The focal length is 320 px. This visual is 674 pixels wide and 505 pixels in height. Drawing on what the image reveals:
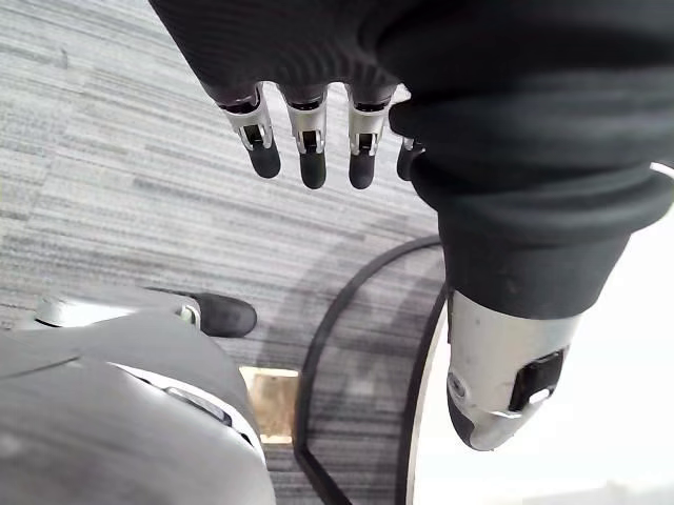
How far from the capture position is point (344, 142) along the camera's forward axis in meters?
0.70

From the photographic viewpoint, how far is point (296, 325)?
23.11 inches

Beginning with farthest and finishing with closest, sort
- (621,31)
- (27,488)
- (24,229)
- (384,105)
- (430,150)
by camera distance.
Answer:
(24,229), (384,105), (27,488), (430,150), (621,31)

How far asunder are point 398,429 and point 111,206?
0.65 metres

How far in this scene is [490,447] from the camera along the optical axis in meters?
0.11

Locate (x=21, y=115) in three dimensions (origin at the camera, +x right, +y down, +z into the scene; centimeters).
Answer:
(-53.2, -24.1, 51.5)

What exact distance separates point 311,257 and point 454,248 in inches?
21.78

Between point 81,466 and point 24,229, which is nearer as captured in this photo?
point 81,466

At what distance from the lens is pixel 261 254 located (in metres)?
0.59

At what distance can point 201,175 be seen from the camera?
582mm

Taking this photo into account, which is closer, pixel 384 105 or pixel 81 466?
pixel 81 466

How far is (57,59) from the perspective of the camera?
1.802ft

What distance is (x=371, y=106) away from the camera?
0.14 meters

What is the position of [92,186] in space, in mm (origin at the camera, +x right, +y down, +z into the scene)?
(-419, -124, 526)

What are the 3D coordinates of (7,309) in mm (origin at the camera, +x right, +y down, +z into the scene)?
(-495, 71, 462)

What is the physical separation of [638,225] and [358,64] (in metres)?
0.07

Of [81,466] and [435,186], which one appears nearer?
[435,186]

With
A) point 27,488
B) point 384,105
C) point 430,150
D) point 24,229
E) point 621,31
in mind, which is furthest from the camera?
point 24,229

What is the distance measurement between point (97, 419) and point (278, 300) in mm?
477

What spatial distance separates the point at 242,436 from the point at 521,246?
156 mm

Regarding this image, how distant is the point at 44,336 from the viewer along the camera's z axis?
16.1 cm

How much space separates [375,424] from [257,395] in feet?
0.75

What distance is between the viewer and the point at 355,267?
2.124 ft
